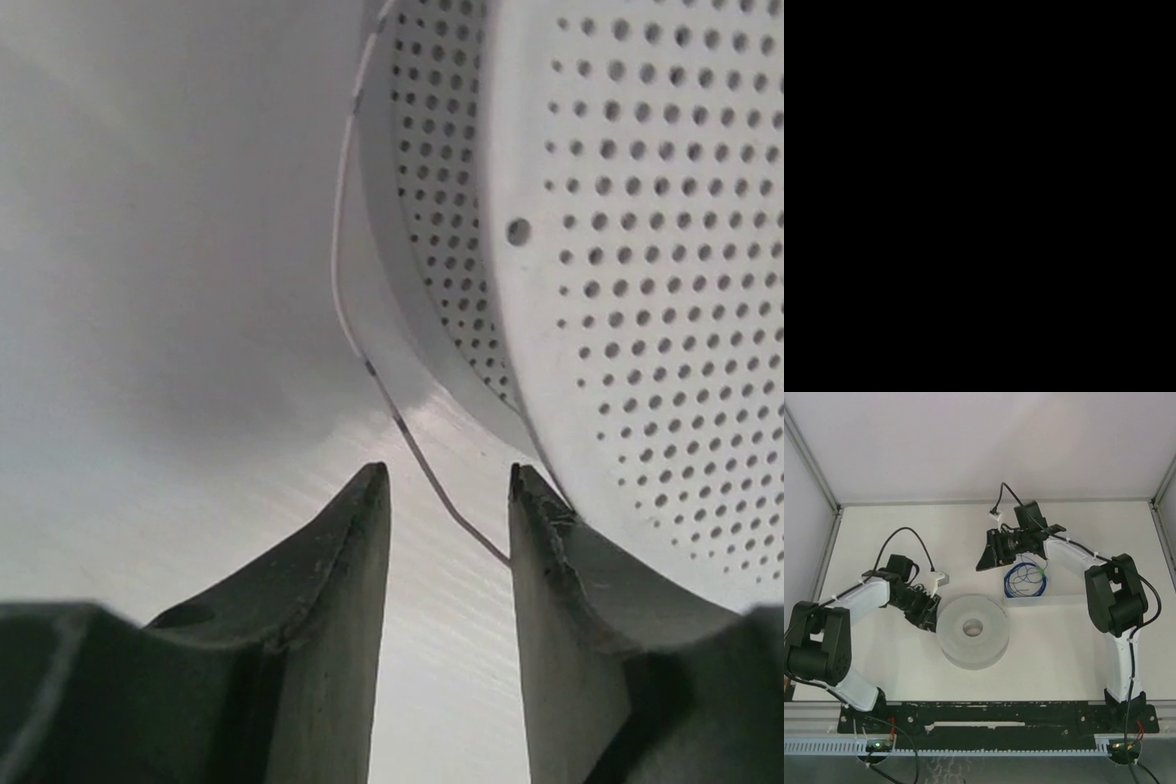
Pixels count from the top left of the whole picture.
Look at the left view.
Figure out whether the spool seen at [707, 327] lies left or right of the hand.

right

